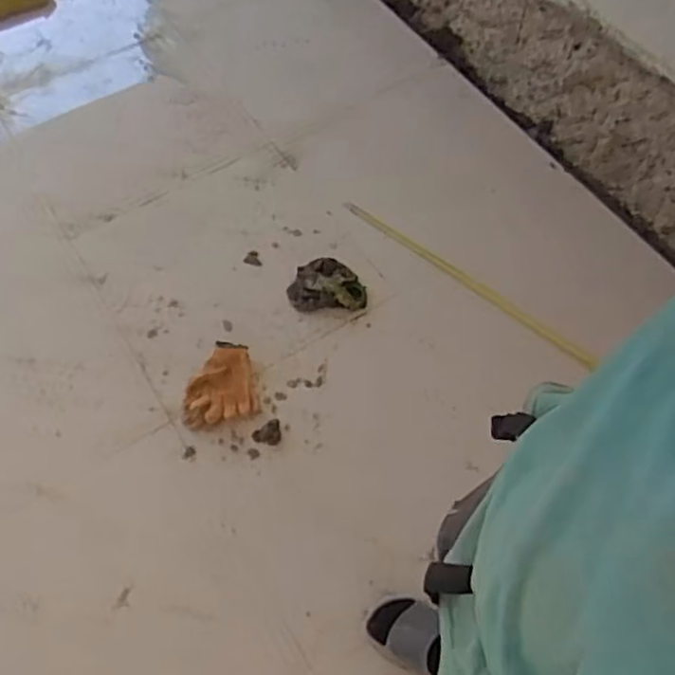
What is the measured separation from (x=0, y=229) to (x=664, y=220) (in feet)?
5.47

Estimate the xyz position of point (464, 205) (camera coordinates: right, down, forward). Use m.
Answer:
(0.330, -0.344, 1.825)

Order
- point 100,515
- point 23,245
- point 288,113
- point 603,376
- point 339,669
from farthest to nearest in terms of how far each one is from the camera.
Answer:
point 288,113
point 23,245
point 100,515
point 339,669
point 603,376

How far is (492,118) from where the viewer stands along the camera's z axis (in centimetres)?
198.9

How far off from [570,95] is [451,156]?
33.7 cm

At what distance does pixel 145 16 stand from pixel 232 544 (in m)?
1.67

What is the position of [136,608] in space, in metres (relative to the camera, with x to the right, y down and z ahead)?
(-0.385, 0.517, 1.339)

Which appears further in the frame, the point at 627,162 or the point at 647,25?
the point at 627,162

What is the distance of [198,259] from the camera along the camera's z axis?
173.4 centimetres

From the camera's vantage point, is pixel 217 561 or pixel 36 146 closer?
pixel 217 561

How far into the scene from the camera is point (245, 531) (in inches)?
55.56

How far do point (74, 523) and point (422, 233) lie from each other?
105.5 cm

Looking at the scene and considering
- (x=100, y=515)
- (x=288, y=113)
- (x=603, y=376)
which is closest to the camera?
(x=603, y=376)

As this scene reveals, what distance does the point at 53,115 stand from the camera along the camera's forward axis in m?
2.08

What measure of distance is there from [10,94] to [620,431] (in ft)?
7.13

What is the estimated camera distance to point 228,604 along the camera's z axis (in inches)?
52.90

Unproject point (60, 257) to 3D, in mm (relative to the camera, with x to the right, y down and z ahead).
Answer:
(-687, -199, 1737)

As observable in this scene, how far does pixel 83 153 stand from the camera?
6.212ft

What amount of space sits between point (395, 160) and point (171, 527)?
1.12 metres

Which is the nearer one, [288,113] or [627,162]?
[627,162]

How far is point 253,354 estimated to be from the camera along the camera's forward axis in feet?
5.23

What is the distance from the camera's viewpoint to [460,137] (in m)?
1.96

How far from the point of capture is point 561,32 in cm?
174.9
